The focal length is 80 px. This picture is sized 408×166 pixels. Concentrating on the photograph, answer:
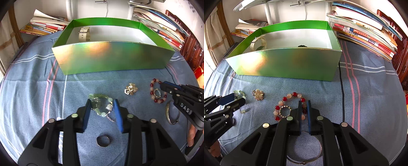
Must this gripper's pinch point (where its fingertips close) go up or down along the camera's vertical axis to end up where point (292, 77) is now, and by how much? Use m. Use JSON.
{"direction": "up", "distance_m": 0.048}

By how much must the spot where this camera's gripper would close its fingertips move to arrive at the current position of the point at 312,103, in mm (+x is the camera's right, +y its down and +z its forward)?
(12, 0, 2)

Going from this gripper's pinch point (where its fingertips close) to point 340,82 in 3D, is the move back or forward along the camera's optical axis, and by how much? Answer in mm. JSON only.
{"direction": "forward", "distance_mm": 21}

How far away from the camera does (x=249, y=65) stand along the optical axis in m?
0.141

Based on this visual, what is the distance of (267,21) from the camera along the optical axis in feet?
1.243

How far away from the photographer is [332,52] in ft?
0.316

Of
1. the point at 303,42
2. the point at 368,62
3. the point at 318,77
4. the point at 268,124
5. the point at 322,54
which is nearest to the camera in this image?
the point at 268,124

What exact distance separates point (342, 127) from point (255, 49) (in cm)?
28.9

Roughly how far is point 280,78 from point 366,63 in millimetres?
239

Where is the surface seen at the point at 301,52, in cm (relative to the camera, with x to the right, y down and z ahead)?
(-0.5, -4.2, 10.4)

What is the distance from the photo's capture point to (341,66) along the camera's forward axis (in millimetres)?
176

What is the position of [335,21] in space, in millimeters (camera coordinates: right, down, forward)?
(97, -199, 181)

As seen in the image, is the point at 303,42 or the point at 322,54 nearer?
the point at 322,54

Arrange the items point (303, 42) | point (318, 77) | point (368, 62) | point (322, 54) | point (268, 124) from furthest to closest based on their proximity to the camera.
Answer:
point (303, 42)
point (368, 62)
point (318, 77)
point (322, 54)
point (268, 124)

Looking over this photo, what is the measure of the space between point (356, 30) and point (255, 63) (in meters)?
0.297

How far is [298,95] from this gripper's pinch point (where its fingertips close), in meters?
0.022

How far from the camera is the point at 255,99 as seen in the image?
140 millimetres

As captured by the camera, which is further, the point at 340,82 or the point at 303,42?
the point at 303,42

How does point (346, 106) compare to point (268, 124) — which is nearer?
point (268, 124)

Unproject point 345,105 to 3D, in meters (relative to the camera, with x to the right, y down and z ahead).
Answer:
(0.072, 0.039, 0.121)

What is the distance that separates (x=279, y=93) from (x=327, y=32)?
9.50 inches

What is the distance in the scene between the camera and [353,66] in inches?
6.81

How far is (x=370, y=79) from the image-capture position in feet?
0.472

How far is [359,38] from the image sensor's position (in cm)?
21.1

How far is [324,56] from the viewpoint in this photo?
0.104 meters

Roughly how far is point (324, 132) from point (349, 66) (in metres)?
0.174

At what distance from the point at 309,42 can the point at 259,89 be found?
21.4 centimetres
